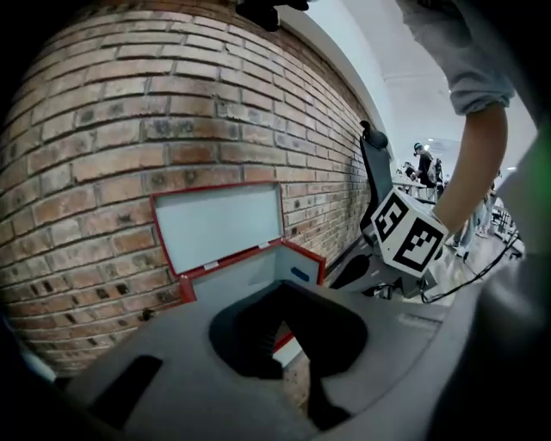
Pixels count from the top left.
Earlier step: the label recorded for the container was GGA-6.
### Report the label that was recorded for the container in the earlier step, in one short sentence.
The label recorded for the container was GGA-6.

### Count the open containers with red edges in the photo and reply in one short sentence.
There is one open container with red edges.

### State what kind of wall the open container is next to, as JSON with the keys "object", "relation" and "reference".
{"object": "open container", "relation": "next to", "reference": "brick wall"}

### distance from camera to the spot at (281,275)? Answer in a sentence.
I'd estimate 0.505 m.

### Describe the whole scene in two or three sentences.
A wide-angle view looks past a grey and black gripper towards an open, red-edged box with a pale interior, beside a brick wall. On the right, a person's arm with a rolled-up sleeve reaches down near a white cube with black marker patterns. A bright room with various equipment is visible in the background.

